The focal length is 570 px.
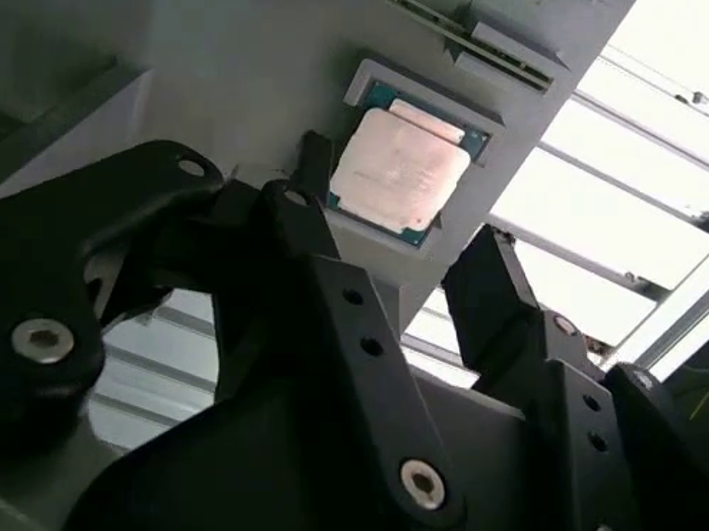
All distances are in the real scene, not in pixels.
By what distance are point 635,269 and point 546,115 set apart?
9.2 cm

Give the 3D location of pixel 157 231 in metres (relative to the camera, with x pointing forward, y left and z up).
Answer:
(0.099, 0.034, 0.006)

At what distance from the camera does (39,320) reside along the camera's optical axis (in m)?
0.065

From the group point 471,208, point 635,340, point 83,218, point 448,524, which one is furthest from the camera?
point 635,340

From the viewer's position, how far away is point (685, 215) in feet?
0.782

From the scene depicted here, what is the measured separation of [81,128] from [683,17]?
0.671ft

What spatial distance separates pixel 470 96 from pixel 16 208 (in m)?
0.164

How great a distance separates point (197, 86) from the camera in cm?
20.9

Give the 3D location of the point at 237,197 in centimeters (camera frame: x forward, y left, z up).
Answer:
(11.2, 2.3, 1.4)

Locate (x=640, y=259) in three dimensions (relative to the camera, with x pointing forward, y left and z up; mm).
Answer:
(250, -128, 3)

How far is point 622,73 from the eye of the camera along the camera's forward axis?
20.5cm

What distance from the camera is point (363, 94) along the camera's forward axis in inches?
7.73

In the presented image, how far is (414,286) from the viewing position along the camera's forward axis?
257 millimetres

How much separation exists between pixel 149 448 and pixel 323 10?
0.551 ft

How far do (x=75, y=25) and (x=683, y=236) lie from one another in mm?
257

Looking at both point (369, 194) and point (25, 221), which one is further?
point (369, 194)

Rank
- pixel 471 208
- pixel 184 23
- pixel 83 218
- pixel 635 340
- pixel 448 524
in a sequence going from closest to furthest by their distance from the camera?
pixel 448 524, pixel 83 218, pixel 184 23, pixel 471 208, pixel 635 340

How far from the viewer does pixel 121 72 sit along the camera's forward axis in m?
0.200

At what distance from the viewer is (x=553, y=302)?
0.875ft

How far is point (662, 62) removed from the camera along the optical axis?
20.2 centimetres

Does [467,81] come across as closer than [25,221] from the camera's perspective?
No

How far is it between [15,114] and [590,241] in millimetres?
243

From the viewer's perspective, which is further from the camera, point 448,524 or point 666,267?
point 666,267
